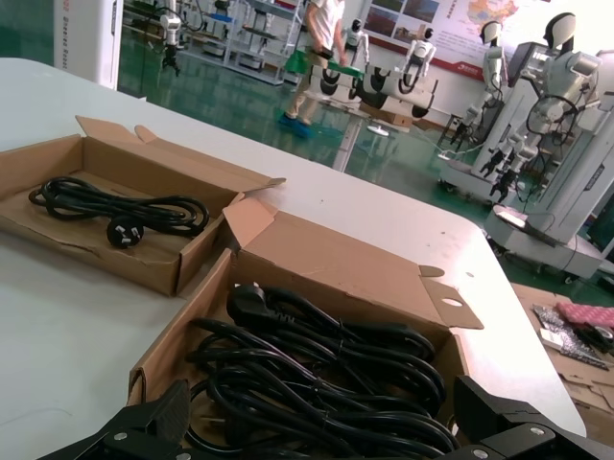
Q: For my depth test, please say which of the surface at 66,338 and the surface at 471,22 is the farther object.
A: That's the surface at 471,22.
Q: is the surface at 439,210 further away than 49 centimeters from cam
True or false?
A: True
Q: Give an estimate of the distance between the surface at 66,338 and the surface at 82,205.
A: About 17.8 centimeters, straight-line.
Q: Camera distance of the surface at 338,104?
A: 171.9 centimeters, roughly.
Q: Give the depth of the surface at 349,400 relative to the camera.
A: The depth is 28.3 centimeters.
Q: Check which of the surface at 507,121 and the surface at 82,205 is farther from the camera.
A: The surface at 507,121 lies farther out.
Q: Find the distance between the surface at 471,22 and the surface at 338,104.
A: Around 360.6 centimeters, point to point.
